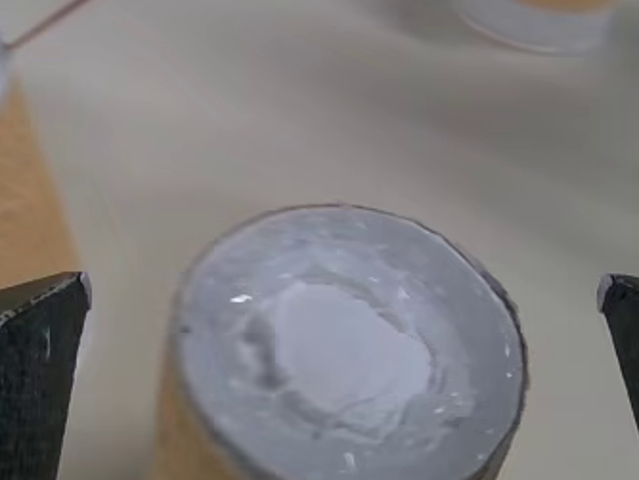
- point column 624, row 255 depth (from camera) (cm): 23.4
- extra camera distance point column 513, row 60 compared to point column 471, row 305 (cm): 19.2
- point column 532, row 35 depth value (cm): 30.9
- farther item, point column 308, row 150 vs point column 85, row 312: point column 308, row 150
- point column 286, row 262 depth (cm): 11.6
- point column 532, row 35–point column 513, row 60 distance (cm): 1.3
